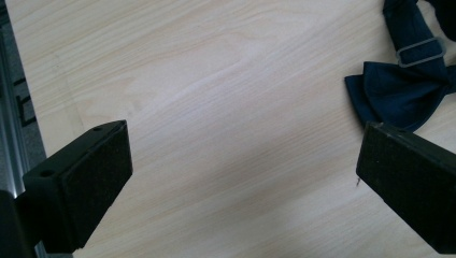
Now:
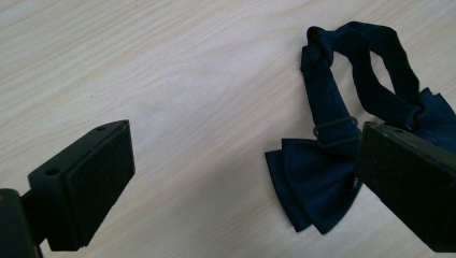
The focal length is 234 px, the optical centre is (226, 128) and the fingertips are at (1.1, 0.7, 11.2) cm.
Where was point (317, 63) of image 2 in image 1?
[401, 2]
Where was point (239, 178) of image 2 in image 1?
[319, 97]
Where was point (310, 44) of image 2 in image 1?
out of view
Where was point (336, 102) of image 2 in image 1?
[420, 28]
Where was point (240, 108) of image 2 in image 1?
[325, 40]
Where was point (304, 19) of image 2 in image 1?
out of view
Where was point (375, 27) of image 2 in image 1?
out of view
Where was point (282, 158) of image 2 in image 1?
[362, 81]
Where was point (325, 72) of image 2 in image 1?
[410, 7]
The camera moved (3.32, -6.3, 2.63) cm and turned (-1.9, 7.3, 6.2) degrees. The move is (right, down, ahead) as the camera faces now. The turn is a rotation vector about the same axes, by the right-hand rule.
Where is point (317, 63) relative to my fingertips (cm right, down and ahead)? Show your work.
In image 1: (401, 2)
Lens distortion: small
Without the rotation = (401, 2) rotated by (1.9, -7.3, -6.2) degrees = (347, -14)
Shift in y = -14 - 63 = -77 px
Pixels from centre = -14 - 128 = -142 px
Depth = (focal length * move down - pixels from centre * move ahead) / shift = (234 * (-6.3) - (-142) * 2.63) / (-77) = (-1474.2 - (-373.46)) / (-77) = -1100.74 / (-77) = 14.3 cm
Right of the camera = (x - centre x) * depth / focal length = (317 - 226) * 14.3 / 234 = 5.6 cm
Down from the camera = (y - centre y) * depth / focal length = (63 - 128) * 14.3 / 234 = -4.0 cm
Offset = (right, down, depth) - fingertips = (5.6, -4.0, 14.3) - (1.1, 0.7, 11.2) = (4.5, -4.7, 3.1) cm
Would closing now pinch that exact spot? no
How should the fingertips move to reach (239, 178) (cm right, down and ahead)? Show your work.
In image 1: (319, 97)
Lens distortion: small
Without the rotation = (319, 97) rotated by (1.9, -7.3, -6.2) degrees = (282, 83)
Shift in y = 83 - 178 = -95 px
Pixels from centre = 83 - 128 = -45 px
Depth = (focal length * move down - pixels from centre * move ahead) / shift = (234 * (-6.3) - (-45) * 2.63) / (-95) = (-1474.2 - (-118.35)) / (-95) = -1355.85 / (-95) = 14.3 cm
Right of the camera = (x - centre x) * depth / focal length = (239 - 226) * 14.3 / 234 = 0.8 cm
Down from the camera = (y - centre y) * depth / focal length = (178 - 128) * 14.3 / 234 = 3.1 cm
Offset = (right, down, depth) - fingertips = (0.8, 3.1, 14.3) - (1.1, 0.7, 11.2) = (-0.3, 2.4, 3.1) cm
Would closing now pinch that exact spot? no
